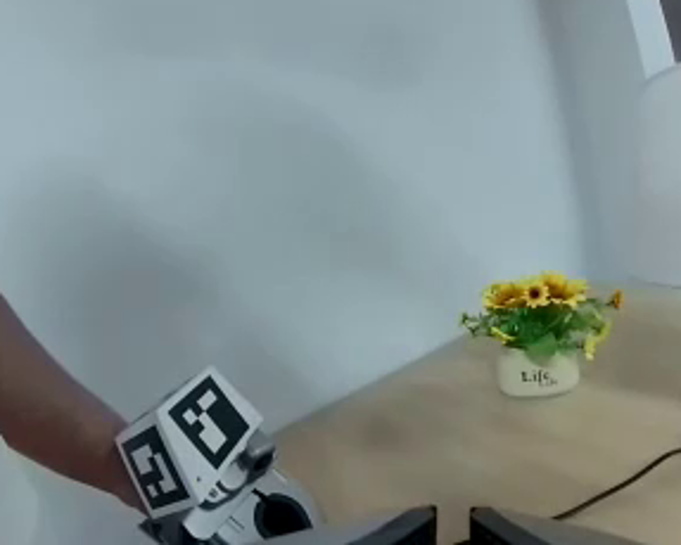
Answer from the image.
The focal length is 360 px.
| the point at 637,20 or the point at 589,411 in front | the point at 589,411 |
| camera depth of the point at 209,242 | 59.2 cm |
| the point at 506,22 z distance from camera | 90.0 cm |
